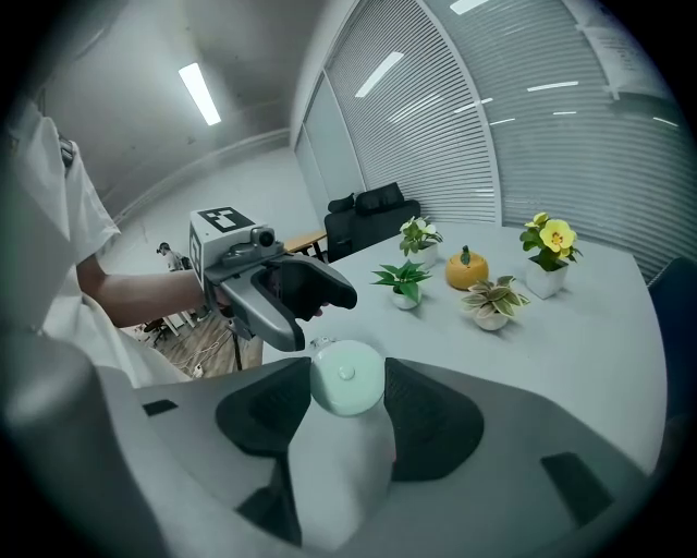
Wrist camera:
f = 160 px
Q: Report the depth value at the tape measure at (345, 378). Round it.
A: That's 9 centimetres.
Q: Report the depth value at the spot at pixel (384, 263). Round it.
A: That's 59 centimetres.
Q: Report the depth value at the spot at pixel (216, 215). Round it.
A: That's 15 centimetres.
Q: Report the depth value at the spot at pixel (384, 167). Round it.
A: That's 108 centimetres.
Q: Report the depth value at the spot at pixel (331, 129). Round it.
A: That's 141 centimetres.
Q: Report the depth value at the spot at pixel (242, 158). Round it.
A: That's 265 centimetres.
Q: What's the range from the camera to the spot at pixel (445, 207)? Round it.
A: Estimated at 81 centimetres.
